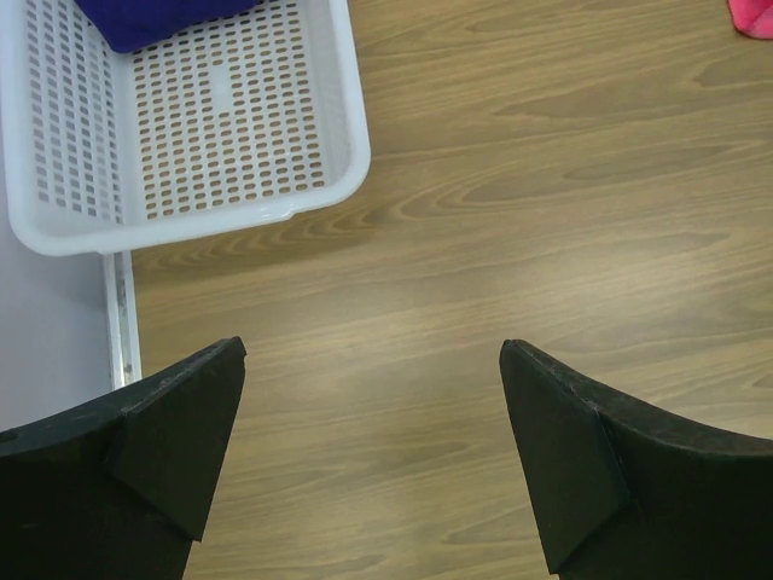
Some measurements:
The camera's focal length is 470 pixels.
### How far do the arm's fingertips sit from the cloth seen at column 129, row 24? Reply in plain English.
Right now, the cloth seen at column 129, row 24 is 444mm from the gripper tips.

